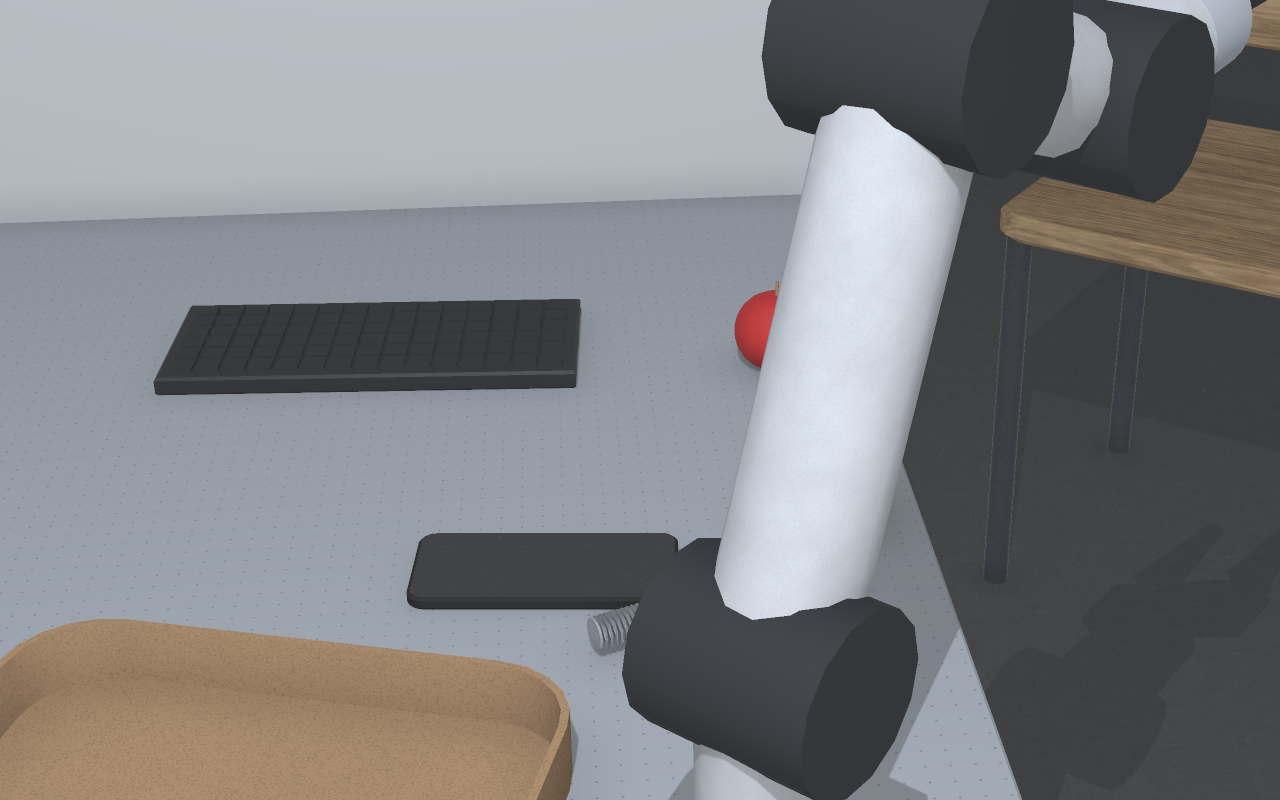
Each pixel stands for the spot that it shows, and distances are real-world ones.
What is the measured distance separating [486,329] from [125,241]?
0.398 m

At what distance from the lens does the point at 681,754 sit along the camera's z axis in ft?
3.347

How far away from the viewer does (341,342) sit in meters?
1.441

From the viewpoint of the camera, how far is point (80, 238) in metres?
1.680

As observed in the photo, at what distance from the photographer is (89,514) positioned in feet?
4.120

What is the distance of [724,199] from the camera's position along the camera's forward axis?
173.3 cm

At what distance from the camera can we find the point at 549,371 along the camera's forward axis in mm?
1398

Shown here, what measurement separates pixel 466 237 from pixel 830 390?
0.945 meters

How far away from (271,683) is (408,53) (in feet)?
2.455

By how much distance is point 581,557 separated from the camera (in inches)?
46.51

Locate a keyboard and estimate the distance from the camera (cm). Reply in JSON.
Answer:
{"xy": [373, 347], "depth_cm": 143.2}

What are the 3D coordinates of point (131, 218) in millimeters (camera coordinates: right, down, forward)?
(-445, -159, 1719)

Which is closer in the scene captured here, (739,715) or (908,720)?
(739,715)

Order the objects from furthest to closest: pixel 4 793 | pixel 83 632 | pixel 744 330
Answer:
1. pixel 744 330
2. pixel 83 632
3. pixel 4 793

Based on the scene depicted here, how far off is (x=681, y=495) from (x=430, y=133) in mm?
563

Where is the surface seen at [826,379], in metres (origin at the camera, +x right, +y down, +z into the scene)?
(0.072, -0.008, 0.755)

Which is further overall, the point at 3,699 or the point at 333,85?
the point at 333,85

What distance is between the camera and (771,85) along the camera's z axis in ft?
2.513
